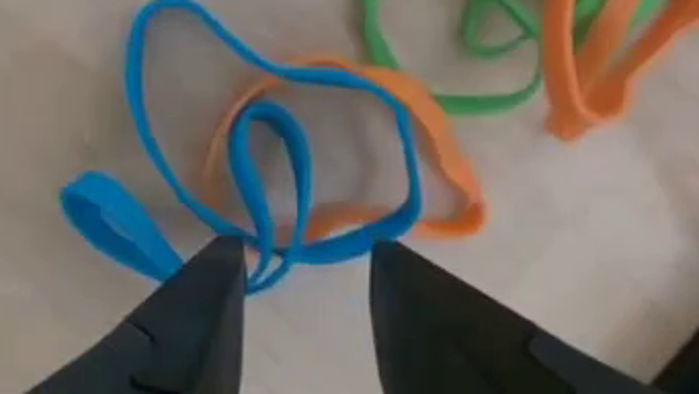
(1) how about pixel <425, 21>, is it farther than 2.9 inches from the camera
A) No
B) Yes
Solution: B
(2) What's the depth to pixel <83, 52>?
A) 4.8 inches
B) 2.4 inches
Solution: A
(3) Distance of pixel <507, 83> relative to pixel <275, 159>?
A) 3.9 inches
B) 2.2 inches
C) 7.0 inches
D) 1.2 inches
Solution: B
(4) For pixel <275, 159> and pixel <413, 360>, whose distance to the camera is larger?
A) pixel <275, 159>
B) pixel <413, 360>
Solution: A
